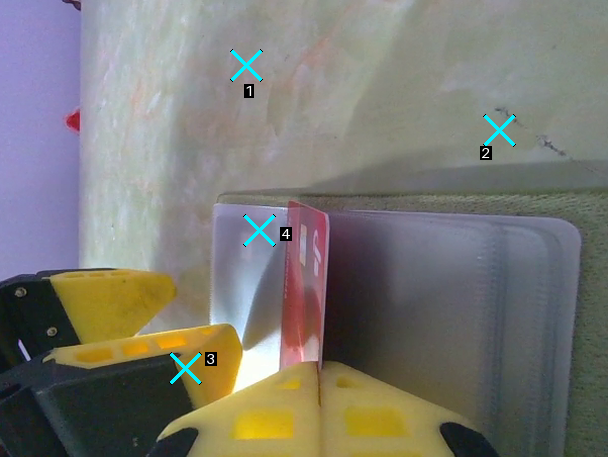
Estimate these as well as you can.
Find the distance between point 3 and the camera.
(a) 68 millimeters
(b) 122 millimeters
b
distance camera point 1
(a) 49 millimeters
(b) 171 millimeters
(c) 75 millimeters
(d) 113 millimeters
b
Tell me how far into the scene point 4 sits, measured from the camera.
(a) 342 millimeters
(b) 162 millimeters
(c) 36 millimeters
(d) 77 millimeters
b
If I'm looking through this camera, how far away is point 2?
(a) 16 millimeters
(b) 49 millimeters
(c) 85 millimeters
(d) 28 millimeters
c
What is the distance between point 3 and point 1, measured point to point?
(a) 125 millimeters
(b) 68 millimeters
a
